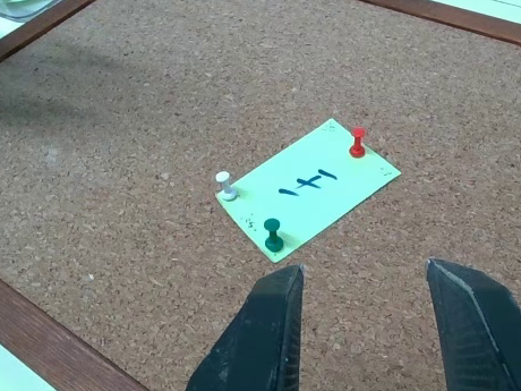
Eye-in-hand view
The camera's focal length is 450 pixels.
- Locate the green note and estimate the distance from the camera (inches).
- (306, 192), 8.1 in
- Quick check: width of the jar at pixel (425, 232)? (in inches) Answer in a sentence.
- There isn't a jar in this view.
